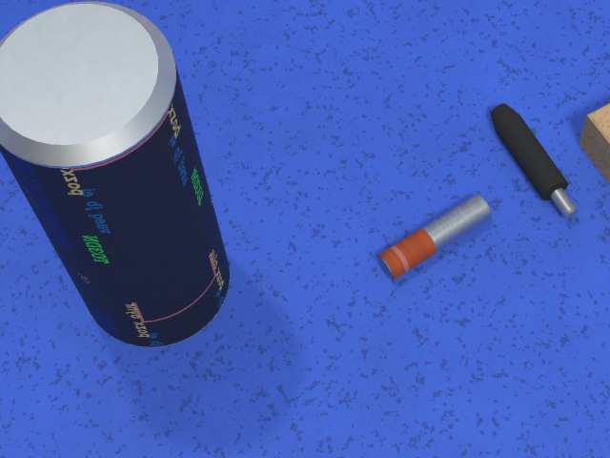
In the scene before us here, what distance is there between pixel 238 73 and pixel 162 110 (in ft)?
0.544

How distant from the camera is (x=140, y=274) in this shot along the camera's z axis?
358 millimetres

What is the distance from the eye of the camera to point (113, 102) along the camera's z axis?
0.991 ft

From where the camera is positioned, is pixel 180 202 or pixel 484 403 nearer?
pixel 180 202

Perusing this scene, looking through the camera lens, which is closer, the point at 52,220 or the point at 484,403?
the point at 52,220

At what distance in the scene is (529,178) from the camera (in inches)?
16.98

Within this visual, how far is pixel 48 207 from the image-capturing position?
32.5cm

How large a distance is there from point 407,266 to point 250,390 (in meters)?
0.071

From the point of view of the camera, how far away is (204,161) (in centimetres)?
44.9

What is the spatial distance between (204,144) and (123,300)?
9.8 centimetres

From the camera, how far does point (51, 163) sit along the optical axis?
0.299 m

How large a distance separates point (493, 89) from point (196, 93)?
4.61 inches

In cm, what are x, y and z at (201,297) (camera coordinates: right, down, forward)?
(-3.5, 2.3, 39.4)

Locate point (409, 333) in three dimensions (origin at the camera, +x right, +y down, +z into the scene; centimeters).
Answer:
(3.7, 3.7, 41.2)

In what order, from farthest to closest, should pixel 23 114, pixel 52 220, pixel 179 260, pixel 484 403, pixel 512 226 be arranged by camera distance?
pixel 512 226
pixel 484 403
pixel 179 260
pixel 52 220
pixel 23 114

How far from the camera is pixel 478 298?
1.366 feet

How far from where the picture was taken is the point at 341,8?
479 millimetres

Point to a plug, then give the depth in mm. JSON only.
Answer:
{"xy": [532, 157], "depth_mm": 429}
